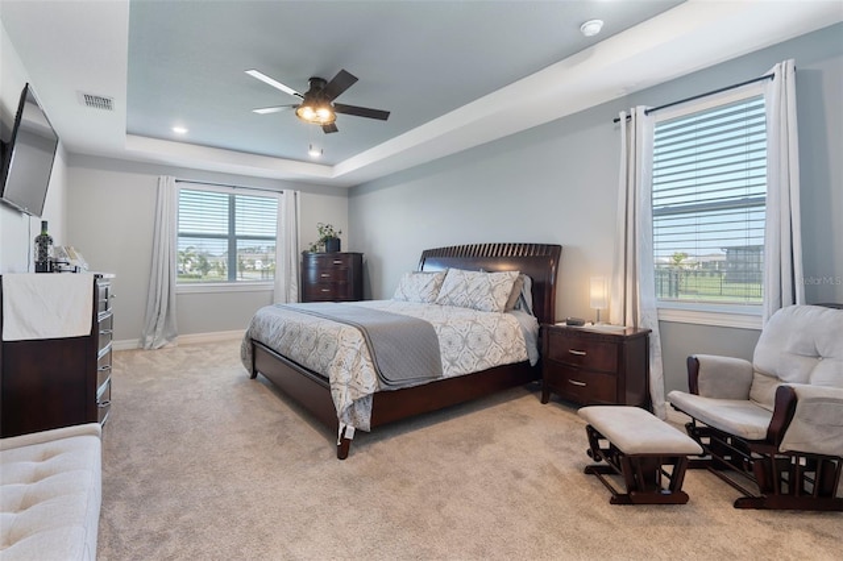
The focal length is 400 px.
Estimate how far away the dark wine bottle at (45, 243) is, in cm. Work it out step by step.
Endpoints: (43, 220), (43, 272)
Actual size ≈ 38.6 cm
Size in the image = 272 - 220 = 52 px
Distance from the camera = focal length * actual size / size in the image = 400 * 38.6 / 52 = 296.9 cm
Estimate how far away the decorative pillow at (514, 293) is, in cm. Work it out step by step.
Endpoints: (523, 274), (508, 311)
Actual size ≈ 38.5 cm
Size in the image = sqrt((523 - 508)^2 + (311 - 274)^2) = 40 px
Distance from the camera = focal length * actual size / size in the image = 400 * 38.5 / 40 = 385.0 cm
